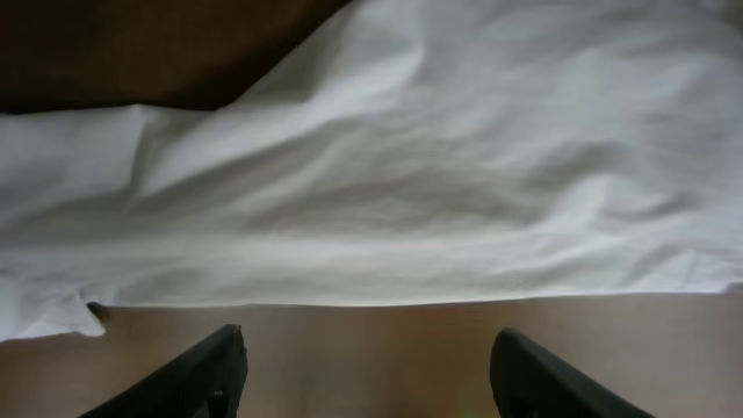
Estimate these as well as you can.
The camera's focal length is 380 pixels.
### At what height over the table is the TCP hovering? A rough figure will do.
~12 cm

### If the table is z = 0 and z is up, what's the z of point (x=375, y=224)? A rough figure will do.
~0 cm

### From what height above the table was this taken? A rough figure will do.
~17 cm

